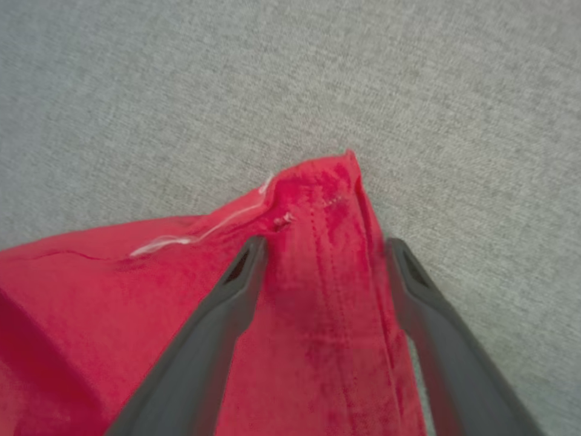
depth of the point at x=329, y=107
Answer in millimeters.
110 mm.
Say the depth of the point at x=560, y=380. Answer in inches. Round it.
4 in.
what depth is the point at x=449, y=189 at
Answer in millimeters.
101 mm.
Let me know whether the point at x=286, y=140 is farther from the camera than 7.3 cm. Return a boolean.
True
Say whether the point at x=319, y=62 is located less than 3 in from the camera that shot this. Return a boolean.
False
